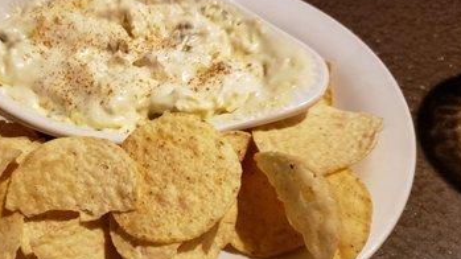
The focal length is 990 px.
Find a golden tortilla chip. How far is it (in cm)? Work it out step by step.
Location: (74, 179)
Endpoints: (11, 184), (136, 175)
Apparent size = √((136 − 11)² + (184 − 175)²) = 125 px
Real size ≈ 6.1 cm
Depth = focal length × real size ÷ apparent size = 990 × 6.1 ÷ 125 = 48.3 cm
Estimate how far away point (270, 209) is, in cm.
49.0
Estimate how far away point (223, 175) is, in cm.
47.6
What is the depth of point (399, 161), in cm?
50.9
